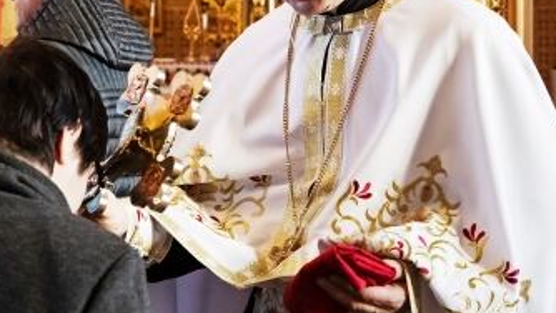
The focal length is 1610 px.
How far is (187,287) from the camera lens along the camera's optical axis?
334cm

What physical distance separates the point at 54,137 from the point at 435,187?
1083mm

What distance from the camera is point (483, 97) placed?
115 inches

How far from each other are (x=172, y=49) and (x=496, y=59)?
13.7 meters

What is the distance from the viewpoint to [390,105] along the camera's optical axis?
297cm

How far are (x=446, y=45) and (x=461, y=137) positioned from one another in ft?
0.61

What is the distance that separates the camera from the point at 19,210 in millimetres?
1900

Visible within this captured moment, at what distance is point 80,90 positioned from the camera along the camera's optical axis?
2044mm

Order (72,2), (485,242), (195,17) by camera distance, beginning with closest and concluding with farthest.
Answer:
(485,242) → (72,2) → (195,17)

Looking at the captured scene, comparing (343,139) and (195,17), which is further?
(195,17)

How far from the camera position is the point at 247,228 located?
10.2 feet

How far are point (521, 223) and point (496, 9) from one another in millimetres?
7354

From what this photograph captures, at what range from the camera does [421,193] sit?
9.63 ft

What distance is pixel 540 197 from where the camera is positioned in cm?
287

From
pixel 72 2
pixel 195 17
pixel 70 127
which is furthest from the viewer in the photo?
pixel 195 17

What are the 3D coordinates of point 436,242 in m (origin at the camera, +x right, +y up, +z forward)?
(0.28, -0.15, 2.79)

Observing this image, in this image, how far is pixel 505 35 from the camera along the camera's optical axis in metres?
3.01

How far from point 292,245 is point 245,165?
0.28 metres

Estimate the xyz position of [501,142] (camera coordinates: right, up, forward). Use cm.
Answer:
(40, 3, 289)

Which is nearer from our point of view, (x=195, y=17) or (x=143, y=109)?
(x=143, y=109)

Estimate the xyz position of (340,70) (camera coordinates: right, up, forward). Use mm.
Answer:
(121, 166, 3106)

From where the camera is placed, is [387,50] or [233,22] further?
[233,22]

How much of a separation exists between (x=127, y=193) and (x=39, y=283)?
1.20m
